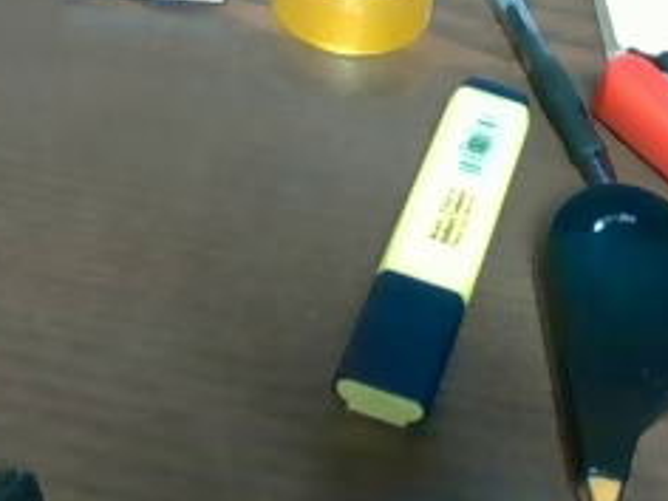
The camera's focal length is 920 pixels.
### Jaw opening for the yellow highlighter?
2.4 centimeters

